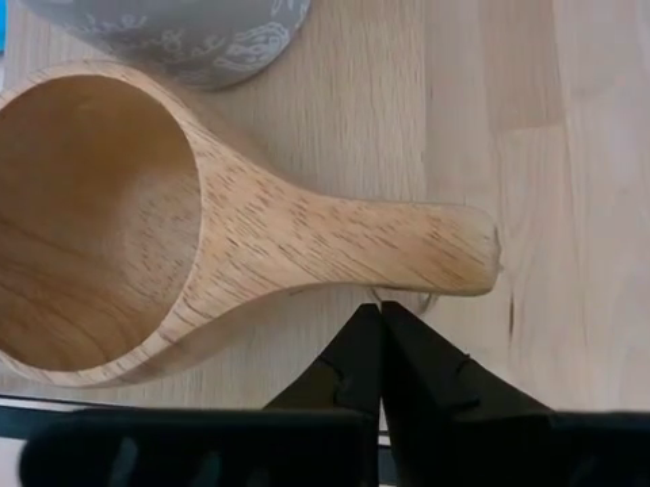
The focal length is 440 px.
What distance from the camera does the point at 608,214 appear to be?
0.268 meters

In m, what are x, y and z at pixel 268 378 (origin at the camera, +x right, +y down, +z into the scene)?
(-0.021, 0.051, 0.167)

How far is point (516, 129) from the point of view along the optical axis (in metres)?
0.286

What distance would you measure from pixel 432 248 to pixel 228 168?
0.051 m

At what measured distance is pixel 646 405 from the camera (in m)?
0.255

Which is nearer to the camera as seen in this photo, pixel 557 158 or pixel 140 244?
pixel 140 244

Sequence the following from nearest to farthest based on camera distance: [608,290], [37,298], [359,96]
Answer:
[37,298] < [359,96] < [608,290]

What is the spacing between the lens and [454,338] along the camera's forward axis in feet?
0.941

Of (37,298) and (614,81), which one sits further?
(614,81)

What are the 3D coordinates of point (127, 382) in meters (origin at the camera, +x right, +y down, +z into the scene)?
(-0.052, 0.037, 0.116)

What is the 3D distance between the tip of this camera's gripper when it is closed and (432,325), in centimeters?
19.4

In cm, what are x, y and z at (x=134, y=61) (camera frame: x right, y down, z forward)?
(-6.3, -6.1, 14.7)

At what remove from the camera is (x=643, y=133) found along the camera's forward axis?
26.7 cm

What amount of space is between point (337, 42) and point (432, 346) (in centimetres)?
13.0

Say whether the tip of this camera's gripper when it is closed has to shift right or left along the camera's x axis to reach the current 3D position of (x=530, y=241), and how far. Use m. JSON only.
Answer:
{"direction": "right", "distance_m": 0.120}

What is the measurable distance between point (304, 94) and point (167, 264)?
0.083 m

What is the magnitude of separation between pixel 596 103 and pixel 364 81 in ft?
0.647

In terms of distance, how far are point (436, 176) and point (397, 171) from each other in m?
0.150

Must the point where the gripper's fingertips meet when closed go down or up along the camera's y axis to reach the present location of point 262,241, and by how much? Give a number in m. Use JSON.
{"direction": "up", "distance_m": 0.021}

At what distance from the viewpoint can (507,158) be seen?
0.940 feet

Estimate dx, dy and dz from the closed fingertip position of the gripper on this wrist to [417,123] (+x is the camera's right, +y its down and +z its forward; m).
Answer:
(0.020, -0.063, 0.047)

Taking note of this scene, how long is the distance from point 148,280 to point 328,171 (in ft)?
0.260

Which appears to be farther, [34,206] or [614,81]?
[614,81]

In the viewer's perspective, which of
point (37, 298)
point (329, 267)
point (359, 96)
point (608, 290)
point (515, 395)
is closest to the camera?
point (515, 395)

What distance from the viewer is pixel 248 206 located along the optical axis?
0.339 feet

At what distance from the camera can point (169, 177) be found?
163 mm

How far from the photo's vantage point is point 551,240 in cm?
27.6
